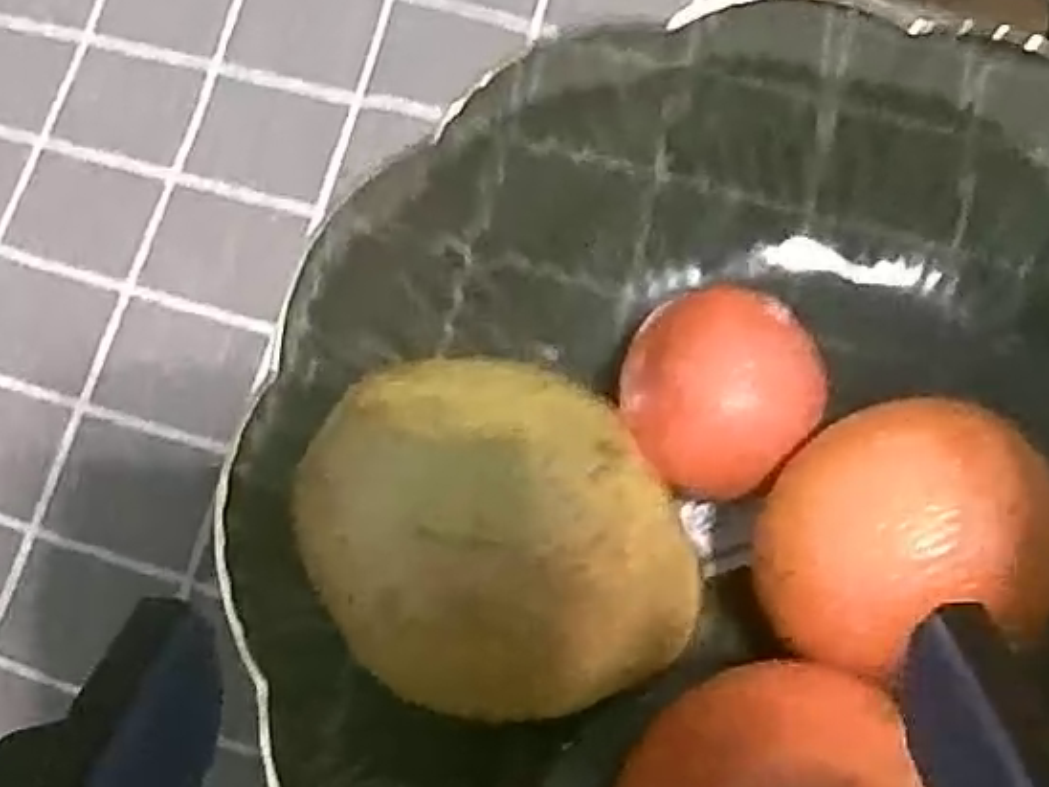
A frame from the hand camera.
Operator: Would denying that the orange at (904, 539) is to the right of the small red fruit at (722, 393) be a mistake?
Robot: yes
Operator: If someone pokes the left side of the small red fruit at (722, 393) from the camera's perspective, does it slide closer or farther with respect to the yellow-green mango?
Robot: farther
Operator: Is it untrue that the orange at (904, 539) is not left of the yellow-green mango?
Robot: no
